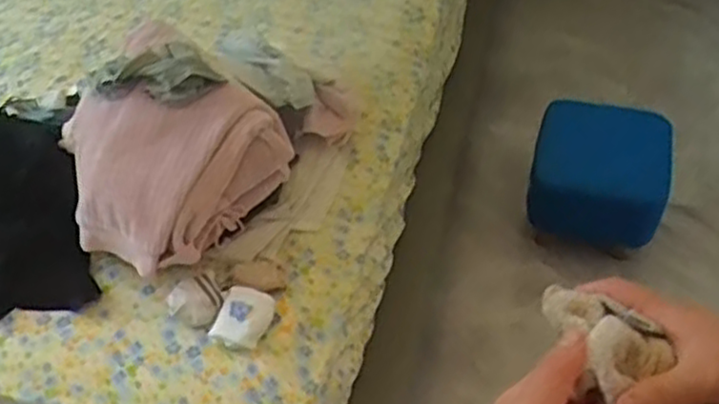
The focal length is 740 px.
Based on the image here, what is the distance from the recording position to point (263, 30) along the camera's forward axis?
57.13 inches

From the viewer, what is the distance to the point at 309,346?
101.3 centimetres

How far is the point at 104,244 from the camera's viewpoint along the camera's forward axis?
1051 millimetres

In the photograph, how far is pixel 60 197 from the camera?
1.079m

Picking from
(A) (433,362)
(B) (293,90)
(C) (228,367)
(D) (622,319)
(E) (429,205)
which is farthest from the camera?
(E) (429,205)

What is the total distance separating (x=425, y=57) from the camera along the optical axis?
1.376 meters

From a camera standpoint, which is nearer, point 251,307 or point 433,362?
point 251,307

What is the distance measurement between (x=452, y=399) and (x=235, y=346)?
1.784ft

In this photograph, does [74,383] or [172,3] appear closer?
[74,383]

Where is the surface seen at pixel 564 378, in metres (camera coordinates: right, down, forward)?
(0.105, 0.091, 0.381)

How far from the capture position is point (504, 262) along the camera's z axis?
163.1 centimetres

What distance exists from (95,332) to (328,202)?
387 mm

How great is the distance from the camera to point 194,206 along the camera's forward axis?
99.0 centimetres

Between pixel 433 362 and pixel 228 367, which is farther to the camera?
pixel 433 362

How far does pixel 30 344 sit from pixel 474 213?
0.966 m

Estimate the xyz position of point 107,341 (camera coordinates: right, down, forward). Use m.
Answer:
(-0.348, 0.193, 1.024)

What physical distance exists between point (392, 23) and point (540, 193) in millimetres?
469

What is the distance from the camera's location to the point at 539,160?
1.536 m

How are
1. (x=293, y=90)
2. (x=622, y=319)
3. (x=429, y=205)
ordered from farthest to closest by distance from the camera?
(x=429, y=205) > (x=293, y=90) > (x=622, y=319)

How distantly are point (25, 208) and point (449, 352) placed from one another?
0.826 meters

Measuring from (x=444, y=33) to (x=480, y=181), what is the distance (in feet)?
1.128

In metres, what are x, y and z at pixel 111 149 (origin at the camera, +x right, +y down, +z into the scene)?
(-0.342, -0.073, 1.024)

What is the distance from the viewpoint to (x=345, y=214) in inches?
45.23
